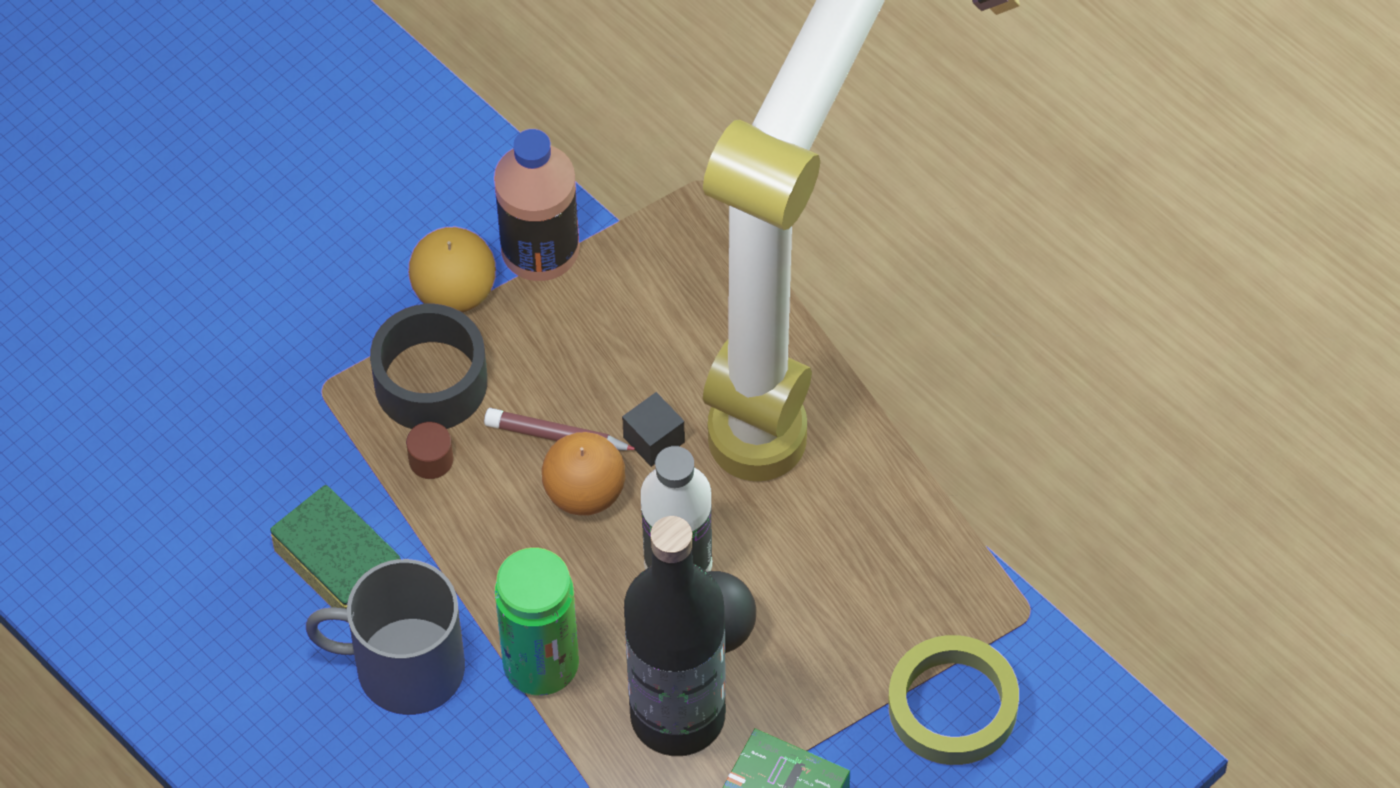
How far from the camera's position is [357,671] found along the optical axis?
363.6 cm

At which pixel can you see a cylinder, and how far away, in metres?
(429, 450), 3.716 metres

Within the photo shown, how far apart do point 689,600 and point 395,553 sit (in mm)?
336

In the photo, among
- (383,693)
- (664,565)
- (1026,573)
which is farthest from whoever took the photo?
(1026,573)

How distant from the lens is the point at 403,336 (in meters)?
3.78

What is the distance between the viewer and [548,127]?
16.450ft

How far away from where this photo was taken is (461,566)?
3.70 meters

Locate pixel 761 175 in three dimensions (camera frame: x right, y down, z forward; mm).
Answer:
(45, -161, 3385)

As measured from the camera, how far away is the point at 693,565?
11.277ft

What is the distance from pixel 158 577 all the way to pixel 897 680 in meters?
0.60

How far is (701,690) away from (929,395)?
1.36 metres

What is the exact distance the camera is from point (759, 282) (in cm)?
350.0

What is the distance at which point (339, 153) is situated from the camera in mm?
3900

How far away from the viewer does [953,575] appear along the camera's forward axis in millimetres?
3690

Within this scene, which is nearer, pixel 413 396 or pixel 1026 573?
pixel 413 396

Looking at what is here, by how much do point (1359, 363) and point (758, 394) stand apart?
137.7 centimetres

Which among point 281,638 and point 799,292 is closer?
point 281,638

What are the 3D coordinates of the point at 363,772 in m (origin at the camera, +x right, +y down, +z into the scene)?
(-0.265, 0.298, 3.613)
